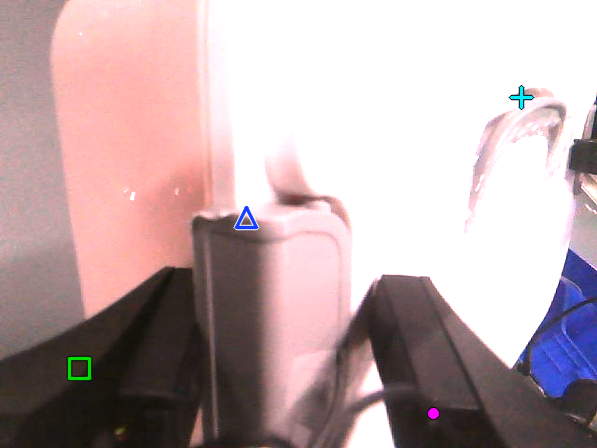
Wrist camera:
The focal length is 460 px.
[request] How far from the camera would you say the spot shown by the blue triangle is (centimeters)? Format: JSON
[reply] {"result_cm": 8.2}
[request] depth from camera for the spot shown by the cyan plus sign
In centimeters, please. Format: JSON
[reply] {"result_cm": 20.4}
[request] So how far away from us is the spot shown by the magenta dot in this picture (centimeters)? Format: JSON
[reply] {"result_cm": 7.0}
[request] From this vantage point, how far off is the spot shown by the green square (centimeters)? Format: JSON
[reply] {"result_cm": 7.0}
